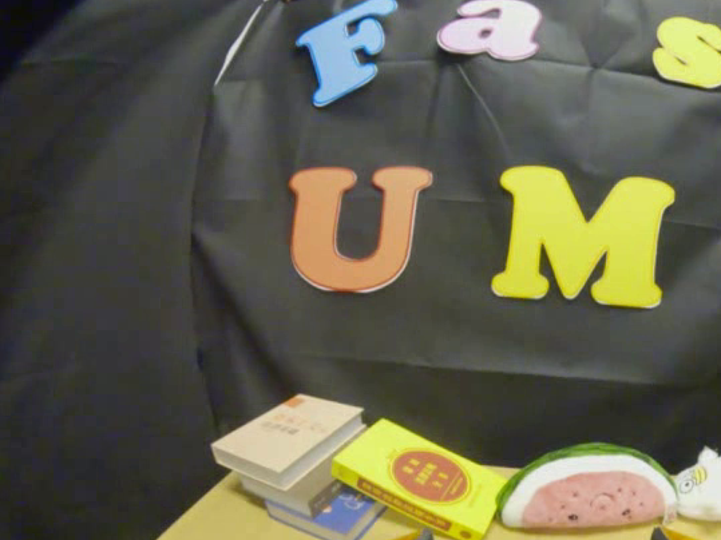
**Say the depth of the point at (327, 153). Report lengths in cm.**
Somewhere near 97.4 cm.

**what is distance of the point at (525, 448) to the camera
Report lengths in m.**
Maybe 0.752 m.

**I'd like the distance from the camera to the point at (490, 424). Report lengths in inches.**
Somewhere near 30.8 in.

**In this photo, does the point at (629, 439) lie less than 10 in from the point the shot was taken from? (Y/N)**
N.

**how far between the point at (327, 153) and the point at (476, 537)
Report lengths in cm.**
Around 90.9 cm.

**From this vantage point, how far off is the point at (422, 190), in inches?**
It's 34.3 in away.

